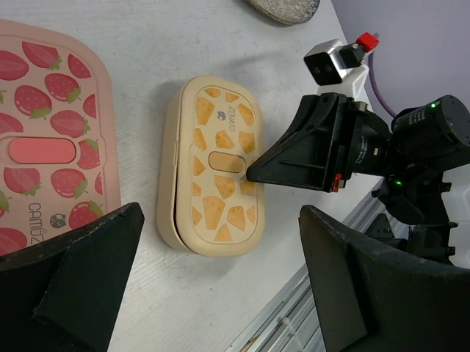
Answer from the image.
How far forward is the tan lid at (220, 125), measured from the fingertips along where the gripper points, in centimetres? 15.4 cm.
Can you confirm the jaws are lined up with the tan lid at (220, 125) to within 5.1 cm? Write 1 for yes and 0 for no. 0
